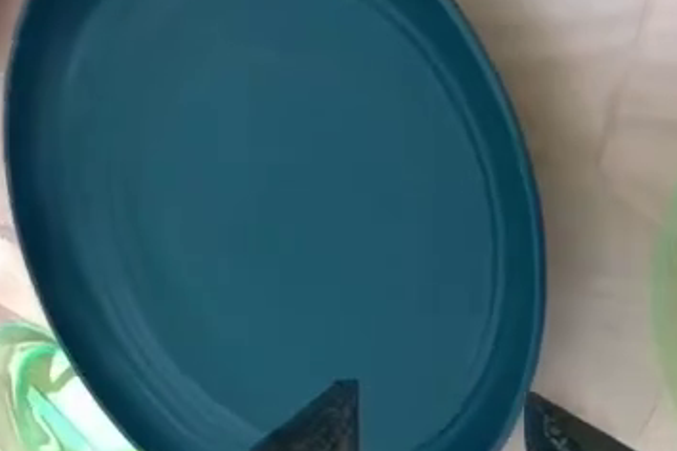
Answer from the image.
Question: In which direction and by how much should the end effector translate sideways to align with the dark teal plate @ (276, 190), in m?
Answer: left 0.041 m

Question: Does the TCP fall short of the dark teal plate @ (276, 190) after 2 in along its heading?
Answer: yes

